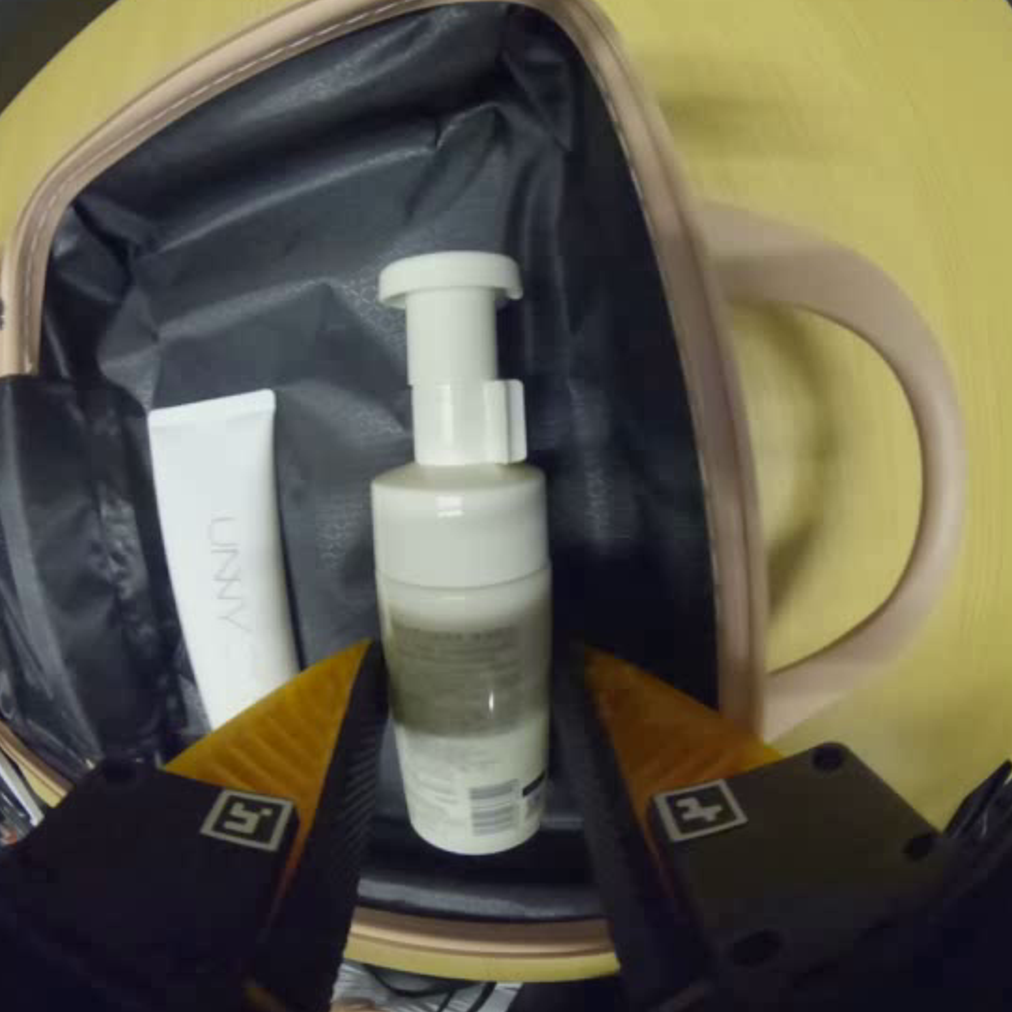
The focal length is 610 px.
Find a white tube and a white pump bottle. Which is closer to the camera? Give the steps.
White tube: pixel (223, 572), depth ≈ 20.5 cm
White pump bottle: pixel (463, 581), depth ≈ 10.9 cm
Depths: 10.9 < 20.5
Answer: white pump bottle
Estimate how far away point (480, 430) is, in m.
0.11
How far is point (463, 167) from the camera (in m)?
0.18
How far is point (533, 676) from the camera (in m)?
0.12
